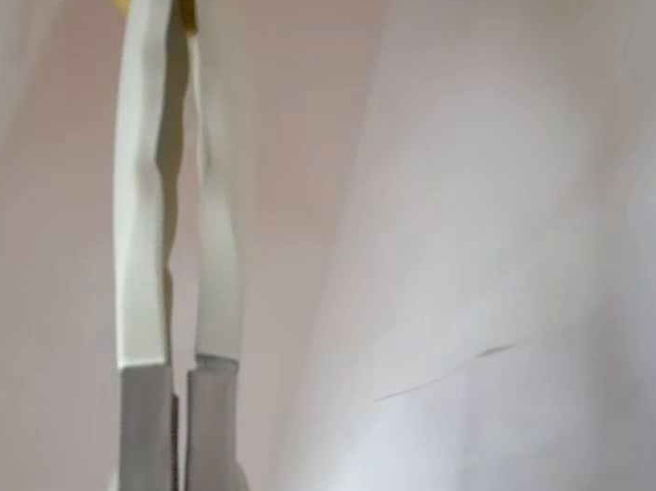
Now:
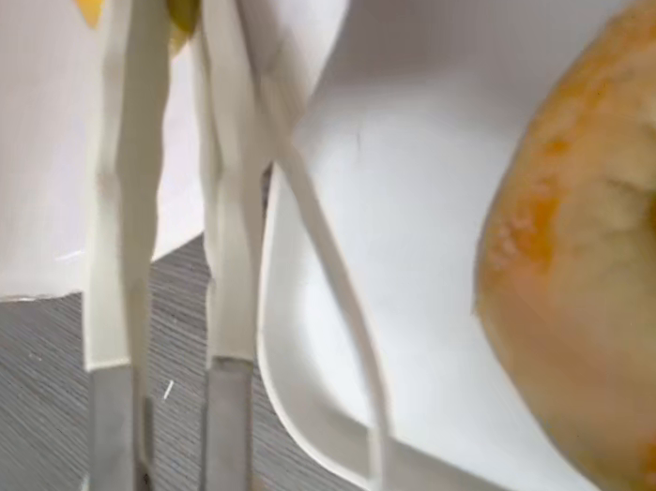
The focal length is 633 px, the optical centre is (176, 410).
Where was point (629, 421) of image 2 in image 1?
out of view
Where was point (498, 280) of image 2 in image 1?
out of view
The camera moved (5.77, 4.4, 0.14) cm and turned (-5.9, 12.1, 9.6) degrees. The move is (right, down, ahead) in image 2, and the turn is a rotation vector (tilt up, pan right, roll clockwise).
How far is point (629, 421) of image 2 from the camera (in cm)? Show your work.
Same point in image 1: out of view, so can't triangulate
Depth by eye ≈ 9.2 cm
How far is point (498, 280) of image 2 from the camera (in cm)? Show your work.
Same point in image 1: out of view, so can't triangulate
Depth by eye ≈ 10.5 cm
